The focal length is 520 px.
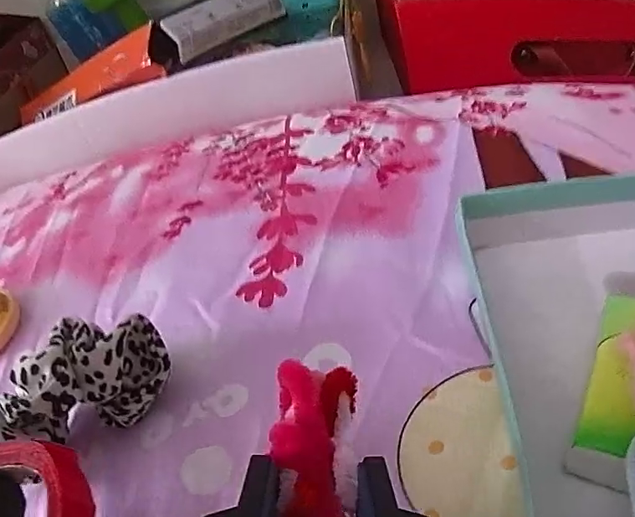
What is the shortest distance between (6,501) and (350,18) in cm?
46.2

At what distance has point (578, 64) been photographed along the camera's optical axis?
1.246ft

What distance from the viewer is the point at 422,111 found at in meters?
0.318

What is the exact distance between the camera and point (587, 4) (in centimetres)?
35.7

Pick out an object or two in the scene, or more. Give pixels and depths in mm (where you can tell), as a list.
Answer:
- fuzzy red hair tie (309, 440)
- teal-rimmed box (502, 380): 145 mm

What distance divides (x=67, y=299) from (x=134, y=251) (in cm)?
4.7

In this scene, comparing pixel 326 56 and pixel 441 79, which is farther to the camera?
pixel 441 79

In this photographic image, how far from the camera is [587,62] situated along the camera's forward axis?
1.240ft

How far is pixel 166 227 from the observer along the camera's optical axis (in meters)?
0.286

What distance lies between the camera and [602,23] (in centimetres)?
36.2

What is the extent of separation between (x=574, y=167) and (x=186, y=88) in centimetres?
27.3

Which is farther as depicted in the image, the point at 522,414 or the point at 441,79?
the point at 441,79

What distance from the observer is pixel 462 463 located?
0.516ft

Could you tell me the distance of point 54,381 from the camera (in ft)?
0.523

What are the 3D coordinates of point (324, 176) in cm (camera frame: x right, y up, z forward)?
(0.4, 4.6, 28.7)

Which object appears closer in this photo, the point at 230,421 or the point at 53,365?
the point at 53,365

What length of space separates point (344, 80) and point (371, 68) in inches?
6.18

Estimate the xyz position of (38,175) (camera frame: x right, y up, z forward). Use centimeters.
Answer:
(-24.9, 8.2, 41.2)
